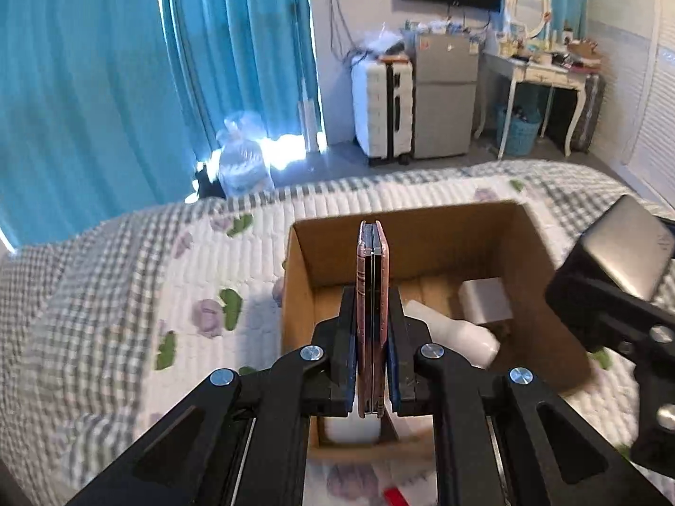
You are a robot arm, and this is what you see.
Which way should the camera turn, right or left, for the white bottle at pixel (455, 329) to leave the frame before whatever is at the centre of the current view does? Left
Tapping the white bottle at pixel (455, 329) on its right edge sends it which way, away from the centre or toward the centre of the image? Toward the centre
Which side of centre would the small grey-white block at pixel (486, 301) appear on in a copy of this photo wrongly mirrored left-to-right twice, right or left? Right
